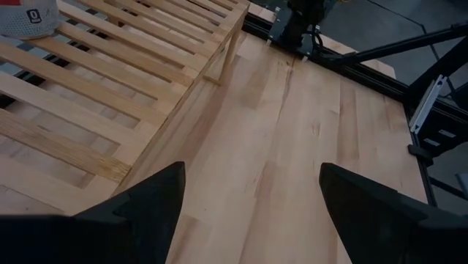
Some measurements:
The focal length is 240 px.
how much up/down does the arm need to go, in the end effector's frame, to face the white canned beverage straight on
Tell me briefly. Around 7.6 cm up, I think.
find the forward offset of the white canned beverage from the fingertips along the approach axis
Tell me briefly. Still 11.1 cm.
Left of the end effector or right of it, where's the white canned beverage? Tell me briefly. Easy: left.
